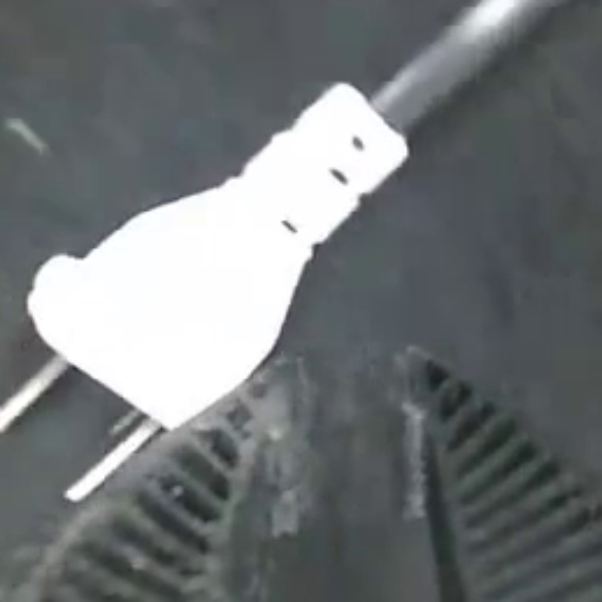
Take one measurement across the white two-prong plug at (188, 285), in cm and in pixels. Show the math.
Actual span: about 2.2 cm
Opposite edges: (138, 216), (250, 370)
Span in the image = sqrt((250 - 138)^2 + (370 - 216)^2) = 190 px
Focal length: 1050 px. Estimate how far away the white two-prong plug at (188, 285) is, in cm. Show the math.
Depth = focal length * actual span / span in the image = 1050 * 2.2 / 190 = 12.2 cm
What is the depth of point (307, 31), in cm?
11.4
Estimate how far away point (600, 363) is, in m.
0.14
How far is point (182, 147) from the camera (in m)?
0.11
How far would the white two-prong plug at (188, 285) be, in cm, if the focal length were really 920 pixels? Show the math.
Depth = focal length * actual span / span in the image = 920 * 2.2 / 190 = 10.7 cm
